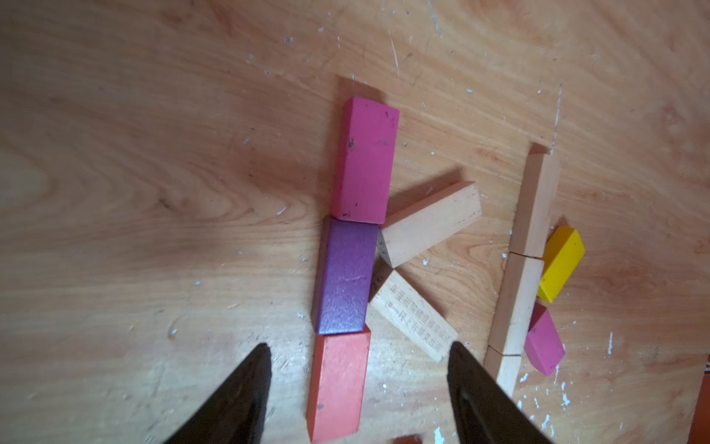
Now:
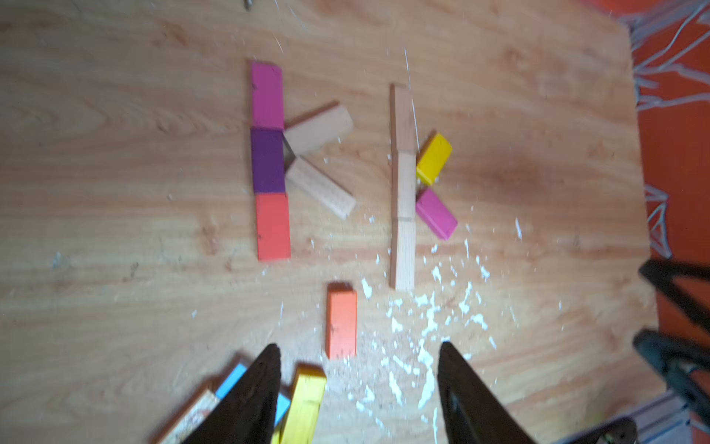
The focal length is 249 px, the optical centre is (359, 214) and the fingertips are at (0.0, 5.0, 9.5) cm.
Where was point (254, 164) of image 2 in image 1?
[326, 280]
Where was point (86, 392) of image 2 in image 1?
out of view
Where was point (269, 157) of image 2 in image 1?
[351, 272]
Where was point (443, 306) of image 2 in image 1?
out of view
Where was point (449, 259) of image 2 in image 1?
[535, 389]
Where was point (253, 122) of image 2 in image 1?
[337, 207]
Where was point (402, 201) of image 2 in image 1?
[513, 330]
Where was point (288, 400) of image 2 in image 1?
out of view
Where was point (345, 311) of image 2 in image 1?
out of view
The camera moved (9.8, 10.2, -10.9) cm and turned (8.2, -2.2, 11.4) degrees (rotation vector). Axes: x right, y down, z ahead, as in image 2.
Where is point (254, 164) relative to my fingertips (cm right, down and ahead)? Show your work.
In image 1: (326, 280)
Lens distortion: small
With the camera's turn undone = (326, 280) rotated by (-8.2, 2.2, -11.4) degrees = (352, 324)
Disparity in y = 324 - 164 = 160 px
Pixels from centre = 324 - 214 = 110 px
Depth = (focal length * move down - pixels from centre * move ahead) / disparity = (249 * 10.2 - 110 * (-10.9)) / 160 = (2539.8 - (-1199)) / 160 = 3738.8 / 160 = 23.4 cm
Right of the camera ≈ -9.8 cm
Down from the camera ≈ -4.4 cm
From the fingertips = (right, down, depth) - fingertips = (-9.8, -4.4, 23.4) - (0.0, 5.0, 9.5) = (-9.8, -9.4, 13.9) cm
Would closing now pinch that exact spot? no
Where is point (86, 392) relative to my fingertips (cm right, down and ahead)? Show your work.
In image 1: out of view, so can't triangulate
Depth ≈ 19.4 cm
Right of the camera ≈ -21.3 cm
Down from the camera ≈ 13.0 cm
From the fingertips = (right, down, depth) - fingertips = (-21.3, 13.0, 19.4) - (0.0, 5.0, 9.5) = (-21.3, 8.0, 9.9) cm
Would closing now pinch that exact spot? no
